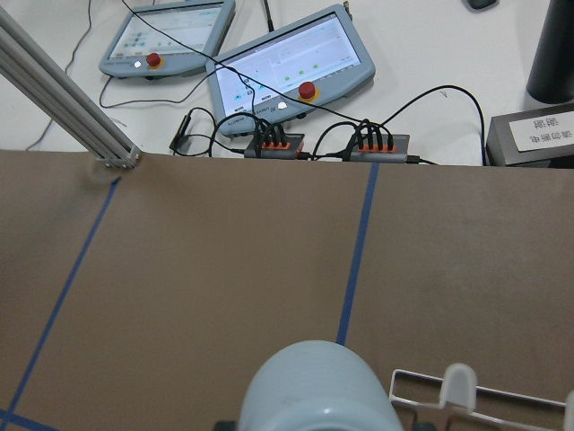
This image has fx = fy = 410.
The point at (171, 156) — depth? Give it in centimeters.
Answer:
Estimated at 64.7 cm.
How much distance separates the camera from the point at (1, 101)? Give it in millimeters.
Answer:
The depth is 1069 mm.
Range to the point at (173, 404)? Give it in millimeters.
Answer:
About 467 mm.
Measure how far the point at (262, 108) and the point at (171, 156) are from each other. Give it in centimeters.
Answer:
Estimated: 19.5 cm.
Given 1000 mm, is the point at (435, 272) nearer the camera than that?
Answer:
Yes.
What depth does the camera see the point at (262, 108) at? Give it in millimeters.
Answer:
Its depth is about 745 mm.
